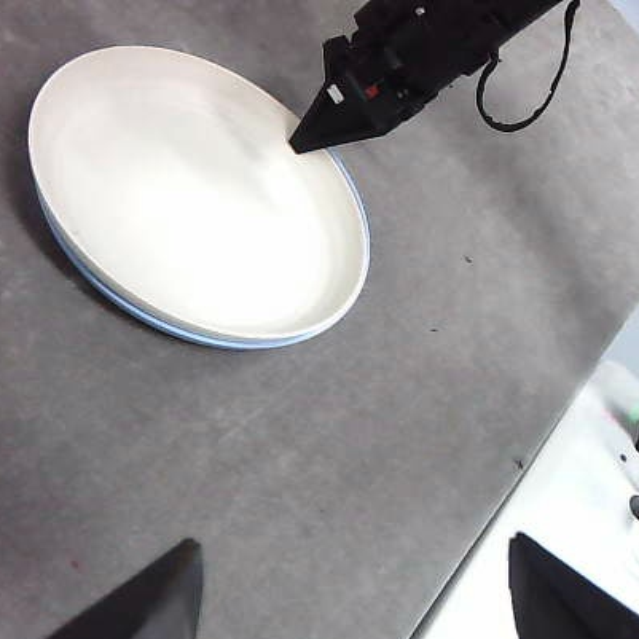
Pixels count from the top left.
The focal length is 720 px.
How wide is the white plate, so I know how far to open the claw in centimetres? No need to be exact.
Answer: ~21 cm.
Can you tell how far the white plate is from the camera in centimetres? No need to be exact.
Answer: ~45 cm.
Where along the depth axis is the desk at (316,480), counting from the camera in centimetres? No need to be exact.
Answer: ~40 cm.
